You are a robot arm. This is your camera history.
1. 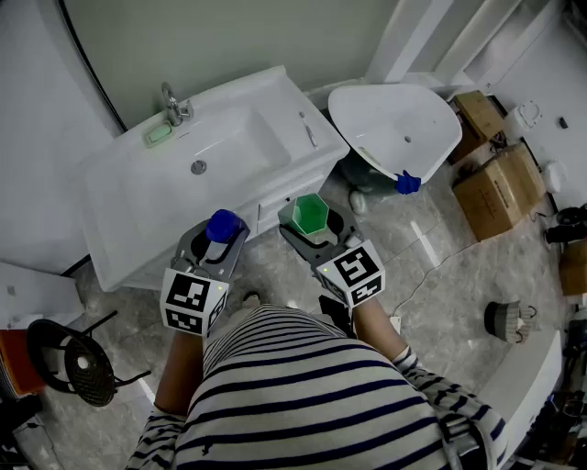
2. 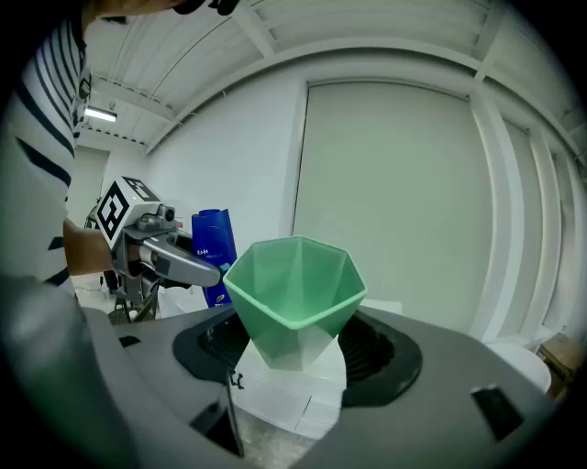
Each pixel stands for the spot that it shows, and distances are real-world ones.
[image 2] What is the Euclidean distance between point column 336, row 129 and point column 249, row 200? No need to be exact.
82 cm
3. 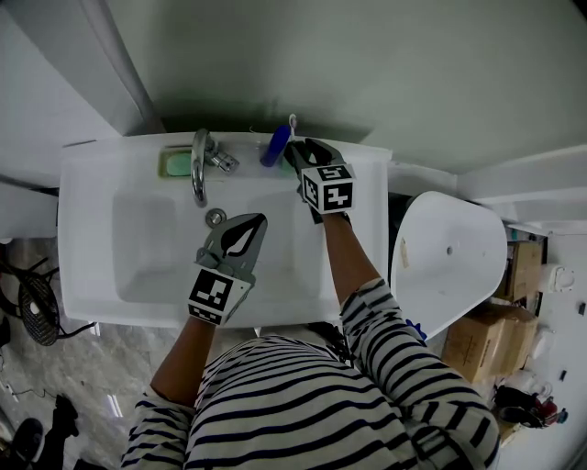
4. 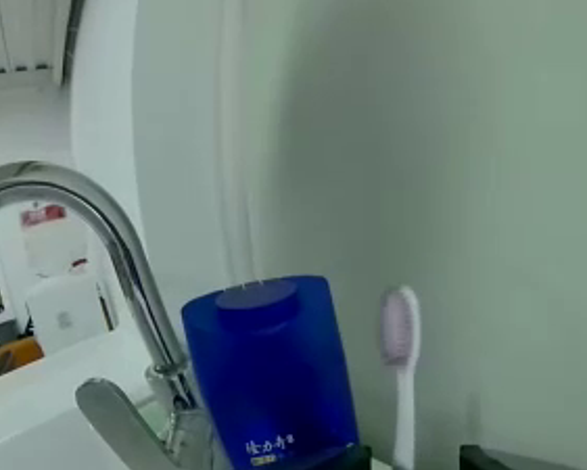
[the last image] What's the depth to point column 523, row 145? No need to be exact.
19 cm
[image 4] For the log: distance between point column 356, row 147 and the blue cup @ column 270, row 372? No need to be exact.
27 cm
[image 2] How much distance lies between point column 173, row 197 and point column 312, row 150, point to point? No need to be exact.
179 cm
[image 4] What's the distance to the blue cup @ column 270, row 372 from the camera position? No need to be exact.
11 cm
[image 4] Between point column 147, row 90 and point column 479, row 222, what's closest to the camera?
point column 479, row 222
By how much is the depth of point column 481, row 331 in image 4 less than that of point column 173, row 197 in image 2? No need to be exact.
121 cm
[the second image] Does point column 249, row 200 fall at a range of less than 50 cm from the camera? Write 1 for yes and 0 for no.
0
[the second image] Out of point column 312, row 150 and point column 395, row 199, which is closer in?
point column 395, row 199
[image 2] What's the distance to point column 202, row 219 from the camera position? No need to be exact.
15 cm
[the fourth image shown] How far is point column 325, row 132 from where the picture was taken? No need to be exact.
37 cm
